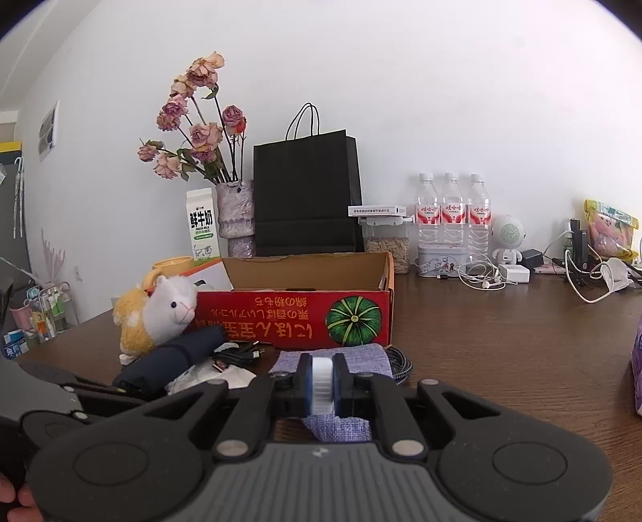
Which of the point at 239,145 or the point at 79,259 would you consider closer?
the point at 239,145

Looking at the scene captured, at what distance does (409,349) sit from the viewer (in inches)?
12.66

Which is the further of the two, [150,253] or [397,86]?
[150,253]

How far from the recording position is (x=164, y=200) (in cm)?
94.4

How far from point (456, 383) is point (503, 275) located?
392mm

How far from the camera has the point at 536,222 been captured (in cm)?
60.1

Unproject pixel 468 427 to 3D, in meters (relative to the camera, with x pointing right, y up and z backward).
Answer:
(0.035, -0.032, -0.059)

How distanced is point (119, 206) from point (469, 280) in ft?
4.309

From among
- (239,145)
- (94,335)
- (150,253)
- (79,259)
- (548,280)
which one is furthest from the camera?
(79,259)

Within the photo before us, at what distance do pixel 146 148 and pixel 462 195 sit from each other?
33.82 inches

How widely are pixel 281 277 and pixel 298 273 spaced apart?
36 mm

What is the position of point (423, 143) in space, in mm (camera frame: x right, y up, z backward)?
(249, 361, -645)

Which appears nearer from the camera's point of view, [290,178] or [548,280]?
[548,280]

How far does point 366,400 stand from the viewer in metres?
0.089

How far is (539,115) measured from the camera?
0.511 meters

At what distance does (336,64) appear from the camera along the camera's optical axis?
0.640 metres

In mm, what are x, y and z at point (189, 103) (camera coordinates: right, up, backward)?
(-447, 628, -791)

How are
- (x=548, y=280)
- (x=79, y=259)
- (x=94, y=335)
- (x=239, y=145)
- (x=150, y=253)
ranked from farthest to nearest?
(x=79, y=259), (x=150, y=253), (x=239, y=145), (x=548, y=280), (x=94, y=335)

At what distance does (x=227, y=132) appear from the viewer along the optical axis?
613 mm

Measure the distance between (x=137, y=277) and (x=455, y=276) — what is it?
1191 millimetres

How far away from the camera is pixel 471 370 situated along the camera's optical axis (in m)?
0.265

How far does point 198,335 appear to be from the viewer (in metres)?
0.294

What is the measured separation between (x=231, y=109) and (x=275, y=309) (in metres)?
0.538
